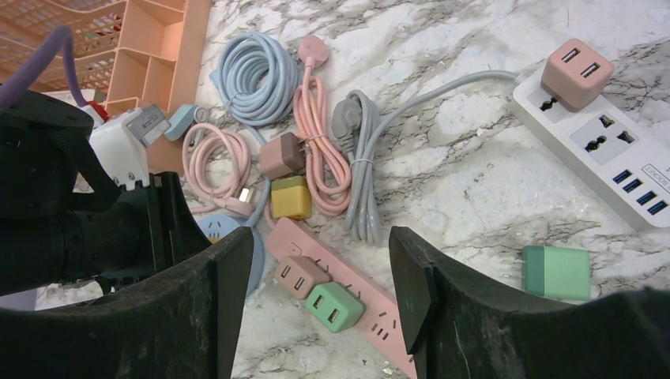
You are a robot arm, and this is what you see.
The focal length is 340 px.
Query: Is the green adapter at <557, 266> the wrong answer to 'which is more to the left in this image, the green adapter at <557, 266> or the pink power strip?'
A: no B: yes
Result: B: yes
Query: After rotating the image 180 degrees, would the pink power strip be shown lower than the brown adapter at <282, 157>?
A: no B: yes
Result: A: no
Query: Asked which side of the green adapter at <557, 266> the green plug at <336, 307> is on, which answer would be the truth, right or left?
A: left B: right
Result: A: left
